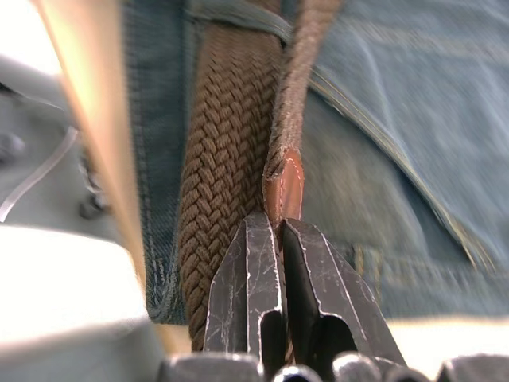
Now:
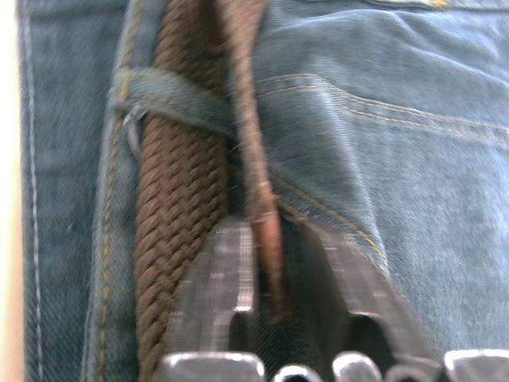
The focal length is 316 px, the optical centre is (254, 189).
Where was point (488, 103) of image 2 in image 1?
[488, 16]
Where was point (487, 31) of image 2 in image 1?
out of view
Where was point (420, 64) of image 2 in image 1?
out of view
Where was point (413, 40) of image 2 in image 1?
out of view
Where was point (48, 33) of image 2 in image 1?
out of view
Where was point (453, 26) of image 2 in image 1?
out of view
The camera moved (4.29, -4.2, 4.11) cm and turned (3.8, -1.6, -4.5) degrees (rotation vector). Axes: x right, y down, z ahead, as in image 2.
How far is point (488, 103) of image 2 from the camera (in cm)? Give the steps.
Same point in image 1: (488, 16)
Lens distortion: small
Without the rotation = (488, 16) rotated by (-3.8, 1.6, 4.5) degrees = (506, 58)
Parallax in y = 58 − 103 = -45 px
Pixels from centre = 58 − 189 = -131 px
Depth = (focal length × move down − pixels from centre × move ahead) / parallax = (316 × (-4.2) − (-131) × 4.11) / (-45) = (-1327.2 − (-538.41)) / (-45) = -788.79 / (-45) = 17.5 cm
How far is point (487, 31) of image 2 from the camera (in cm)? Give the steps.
Same point in image 1: out of view, so can't triangulate
Estimated depth ≈ 19.0 cm
